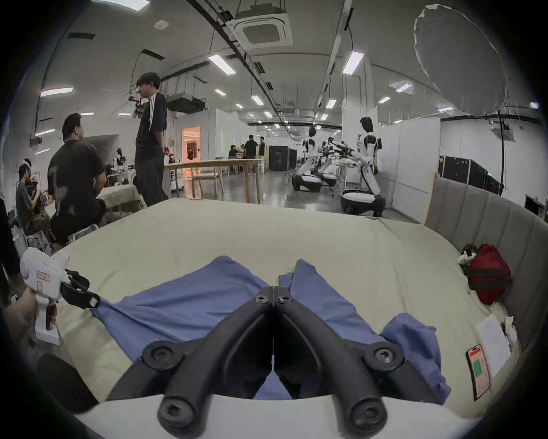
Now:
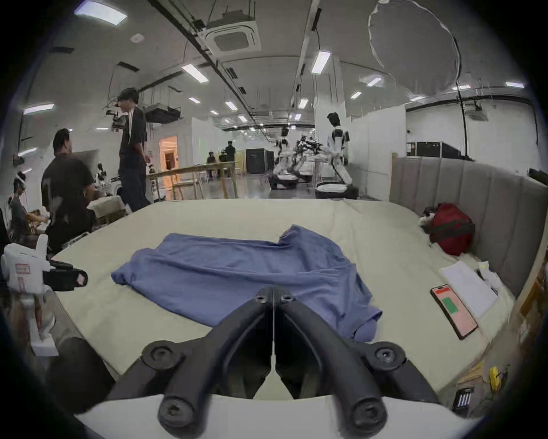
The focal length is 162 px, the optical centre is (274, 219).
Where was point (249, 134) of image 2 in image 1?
[273, 131]
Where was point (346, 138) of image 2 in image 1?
[378, 146]
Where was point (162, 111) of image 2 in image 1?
[187, 100]
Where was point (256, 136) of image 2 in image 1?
[280, 133]
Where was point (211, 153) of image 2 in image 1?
[232, 147]
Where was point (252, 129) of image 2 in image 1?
[276, 125]
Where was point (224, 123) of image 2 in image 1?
[249, 117]
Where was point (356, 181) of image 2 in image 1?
[383, 191]
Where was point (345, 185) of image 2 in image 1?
[373, 195]
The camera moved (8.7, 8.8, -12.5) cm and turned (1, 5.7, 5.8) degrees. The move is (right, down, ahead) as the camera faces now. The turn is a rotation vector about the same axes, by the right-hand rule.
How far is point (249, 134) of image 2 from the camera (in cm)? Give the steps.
Match in image 1: (273, 131)
Lens distortion: too large to triangulate
Depth ≈ 748.7 cm
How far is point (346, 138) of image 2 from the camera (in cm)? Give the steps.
Match in image 1: (378, 146)
Lens distortion: too large to triangulate
Depth ≈ 215.3 cm
